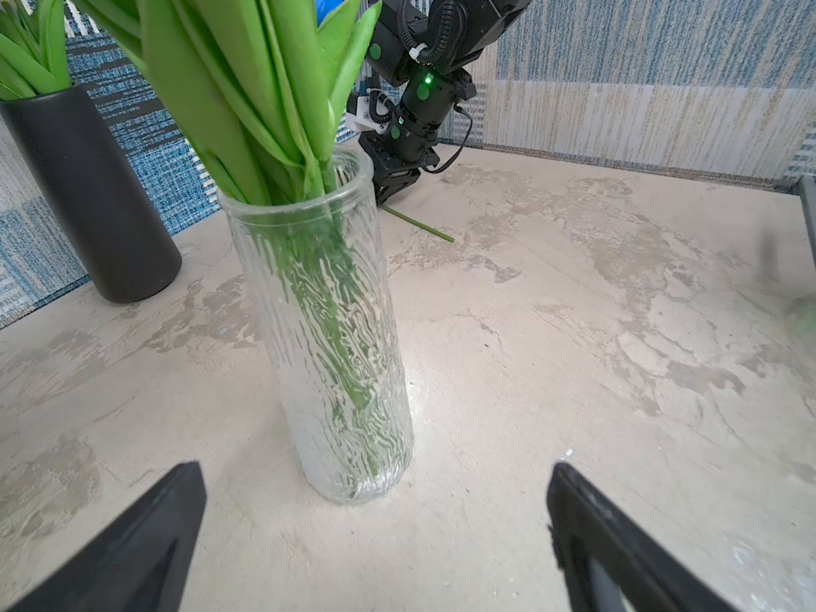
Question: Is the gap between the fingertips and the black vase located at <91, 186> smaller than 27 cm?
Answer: No

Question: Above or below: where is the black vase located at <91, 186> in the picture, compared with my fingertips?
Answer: Above

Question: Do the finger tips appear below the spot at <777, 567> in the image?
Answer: No

